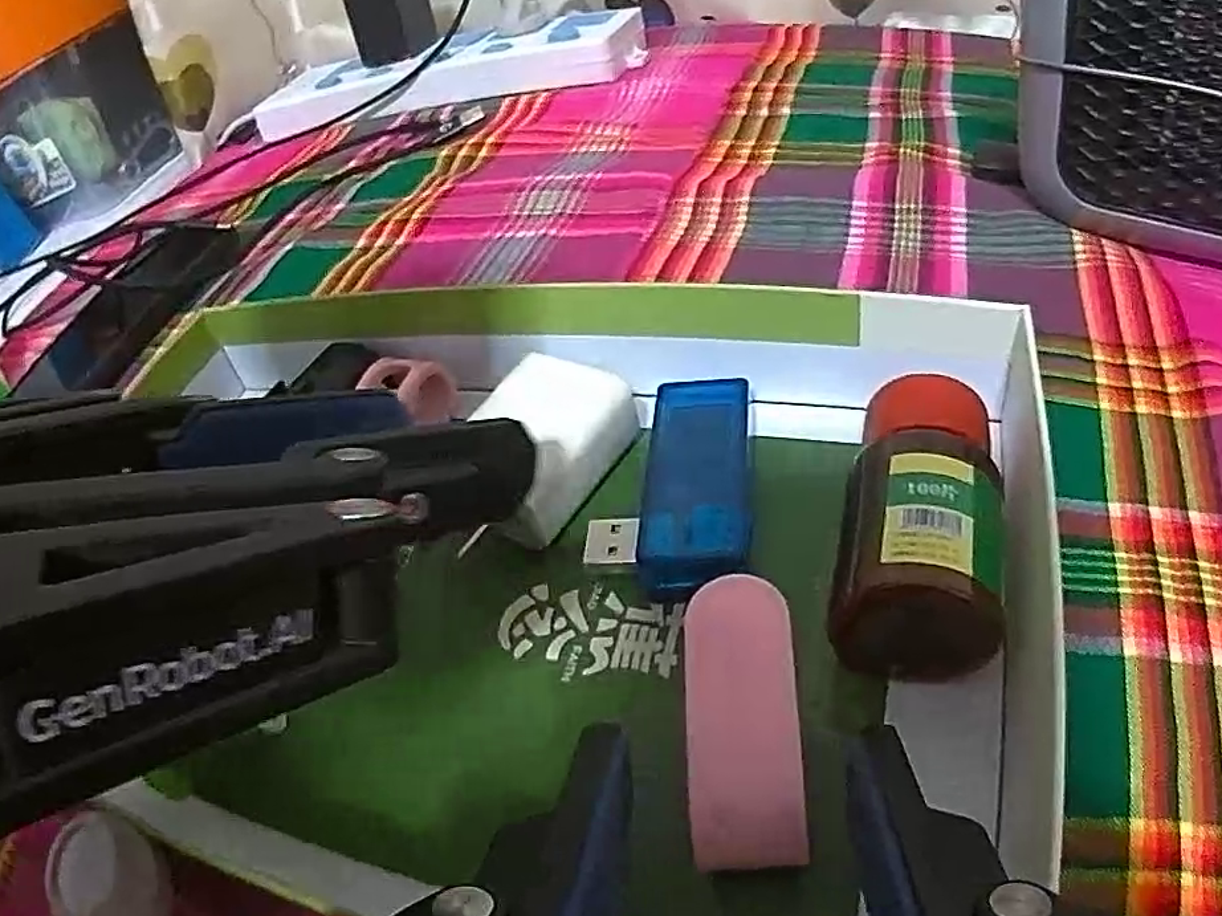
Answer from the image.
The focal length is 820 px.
Which is nearer the right edge of the frame, the blue USB stick at [696, 489] or the brown bottle at [917, 573]? Return JSON.
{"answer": "the brown bottle"}
If the image were flipped left-to-right, on which side of the blue USB stick at [696, 489] would the brown bottle at [917, 573] be, left or right? Return JSON.
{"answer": "left"}
